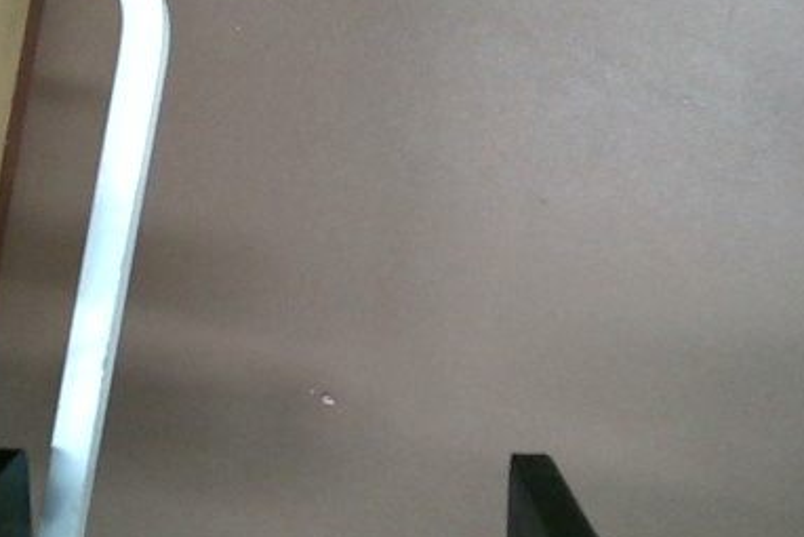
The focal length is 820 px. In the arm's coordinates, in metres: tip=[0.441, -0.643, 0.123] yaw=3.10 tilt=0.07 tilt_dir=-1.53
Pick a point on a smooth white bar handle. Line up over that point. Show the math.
Smooth white bar handle: pixel (106, 285)
Where the gripper would land: (295, 352)
Offset right in the image ≈ -0.024 m
Offset up in the image ≈ 0.047 m
Image right, in the arm's axes = (cos(yaw), sin(yaw)) = (cos(3.10), sin(3.10)) = (-0.999, 0.042)
Image up, in the arm's axes = (-sin(yaw), cos(yaw)) = (-0.042, -0.999)
Move = offset right * image right + offset up * image up = -0.024 * (-0.999, 0.042) + 0.047 * (-0.042, -0.999) = (0.022, -0.048) m
Goal = tip + move = (0.441, -0.643) + (0.022, -0.048) = (0.463, -0.691) m
Length of the move = sqrt(0.022^2 + (-0.048)^2) = 0.053 m
Already lined up (within 0.02 m)? 0.053 >= 0.02, so no
